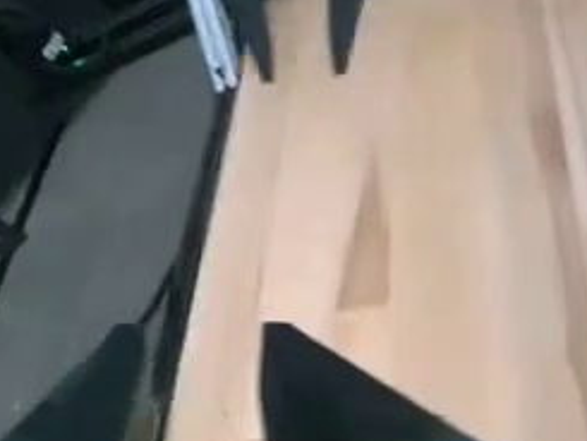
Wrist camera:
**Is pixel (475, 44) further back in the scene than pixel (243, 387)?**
yes

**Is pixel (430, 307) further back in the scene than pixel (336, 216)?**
no

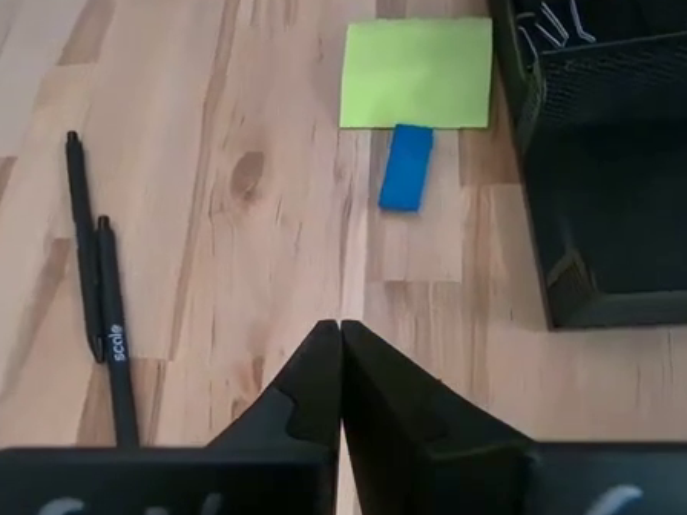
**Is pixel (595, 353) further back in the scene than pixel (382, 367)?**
yes

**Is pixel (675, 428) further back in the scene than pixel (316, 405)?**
yes

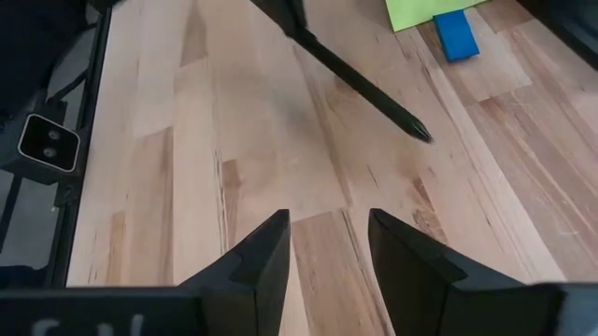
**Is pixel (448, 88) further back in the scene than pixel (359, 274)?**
yes

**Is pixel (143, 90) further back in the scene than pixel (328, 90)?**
yes

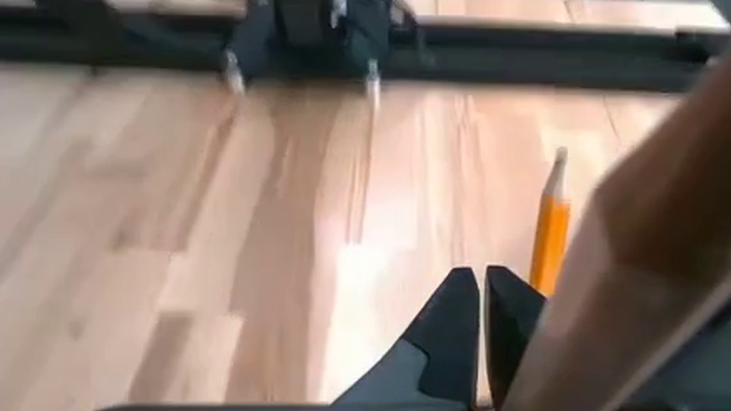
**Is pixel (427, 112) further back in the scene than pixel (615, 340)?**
yes

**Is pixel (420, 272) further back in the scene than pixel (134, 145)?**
no

